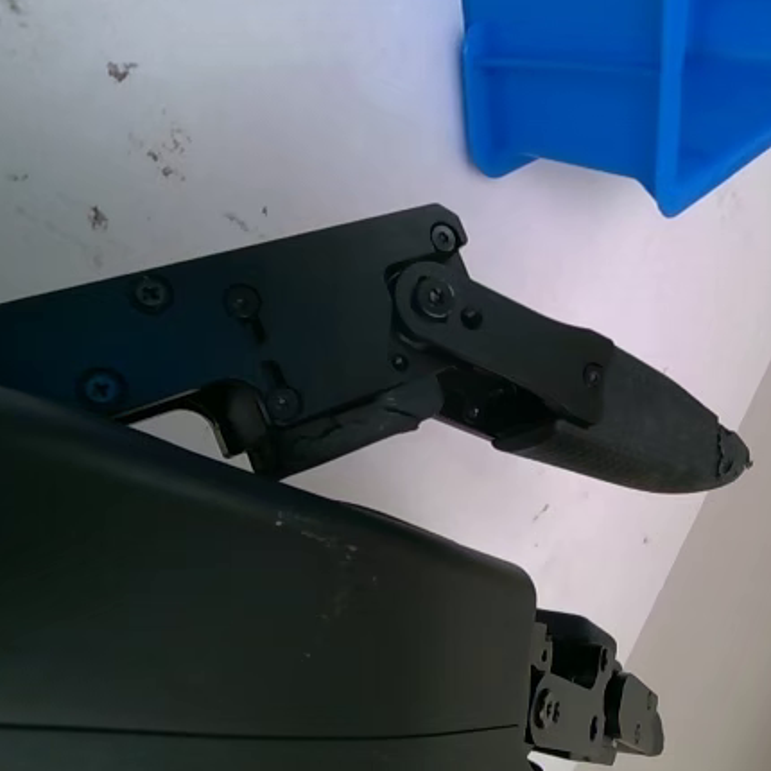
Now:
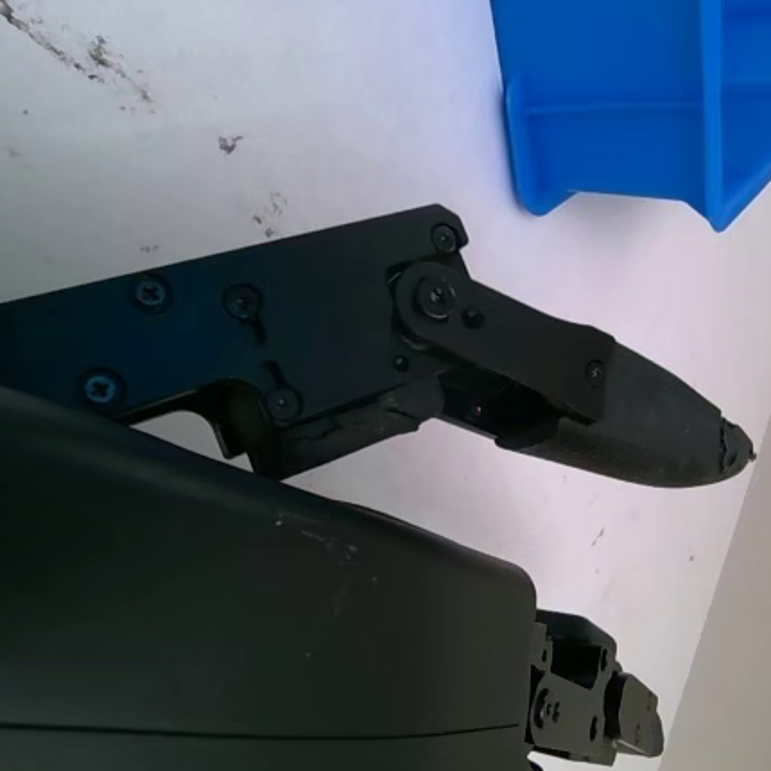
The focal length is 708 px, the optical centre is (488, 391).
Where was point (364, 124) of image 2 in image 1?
[291, 60]
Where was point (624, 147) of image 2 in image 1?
[582, 114]
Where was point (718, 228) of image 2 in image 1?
[668, 214]
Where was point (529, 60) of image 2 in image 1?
[491, 7]
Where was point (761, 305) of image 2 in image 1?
[749, 293]
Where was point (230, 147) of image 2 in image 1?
[123, 71]
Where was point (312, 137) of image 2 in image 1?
[226, 68]
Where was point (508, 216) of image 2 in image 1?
[460, 175]
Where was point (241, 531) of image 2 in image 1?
on the gripper
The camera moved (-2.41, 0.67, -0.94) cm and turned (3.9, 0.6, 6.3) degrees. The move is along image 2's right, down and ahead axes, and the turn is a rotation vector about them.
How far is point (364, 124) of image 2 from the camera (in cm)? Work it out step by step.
In image 1: (291, 60)
Lens distortion: small
Corrected for the turn = (291, 60) rotated by (-3.9, -0.6, -6.3) degrees = (257, 139)
Shift in x = 257 − 364 = -107 px
Pixels from centre = 257 − 488 = -231 px
Depth = (focal length × move right − pixels from centre × move ahead) / shift = (708 × (-2.41) − (-231) × (-0.94)) / (-107) = (-1706.28 − 217.14) / (-107) = -1923.42 / (-107) = 18.0 cm
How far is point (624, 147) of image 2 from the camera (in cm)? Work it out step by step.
In image 1: (582, 114)
Lens distortion: small
Corrected for the turn = (582, 114) rotated by (-3.9, -0.6, -6.3) degrees = (545, 160)
Shift in x = 545 − 624 = -79 px
Pixels from centre = 545 − 488 = 57 px
Depth = (focal length × move right − pixels from centre × move ahead) / shift = (708 × (-2.41) − 57 × (-0.94)) / (-79) = (-1706.28 − (-53.58)) / (-79) = -1652.7 / (-79) = 20.9 cm
